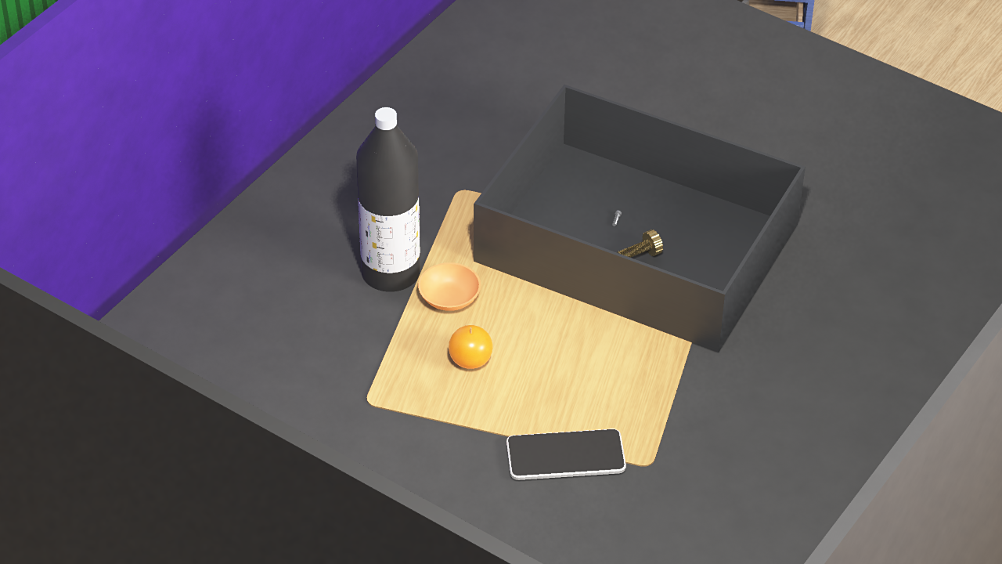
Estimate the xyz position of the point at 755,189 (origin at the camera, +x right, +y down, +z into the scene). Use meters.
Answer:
(0.387, -0.140, 3.737)

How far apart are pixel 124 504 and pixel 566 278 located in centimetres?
81.4

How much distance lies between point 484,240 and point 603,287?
195 millimetres

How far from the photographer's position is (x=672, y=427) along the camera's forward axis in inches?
136.40

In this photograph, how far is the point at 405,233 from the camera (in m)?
3.570

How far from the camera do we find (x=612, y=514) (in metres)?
3.353

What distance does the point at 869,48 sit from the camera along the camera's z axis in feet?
17.110

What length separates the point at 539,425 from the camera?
136.25 inches

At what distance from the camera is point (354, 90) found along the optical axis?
401.4 centimetres

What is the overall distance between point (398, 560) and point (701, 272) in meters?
1.023

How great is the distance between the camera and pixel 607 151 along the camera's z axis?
12.581ft

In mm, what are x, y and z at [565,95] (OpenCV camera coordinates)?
(100, -288, 3797)

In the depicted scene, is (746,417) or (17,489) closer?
(17,489)

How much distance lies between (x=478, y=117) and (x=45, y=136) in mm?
825

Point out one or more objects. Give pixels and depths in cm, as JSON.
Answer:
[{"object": "bowl", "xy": [449, 286], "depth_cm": 364.6}, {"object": "bolt", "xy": [646, 245], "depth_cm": 367.6}]

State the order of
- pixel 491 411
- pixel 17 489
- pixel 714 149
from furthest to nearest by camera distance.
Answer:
pixel 714 149 → pixel 491 411 → pixel 17 489

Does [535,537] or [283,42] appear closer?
[535,537]

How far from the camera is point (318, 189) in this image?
12.461 ft
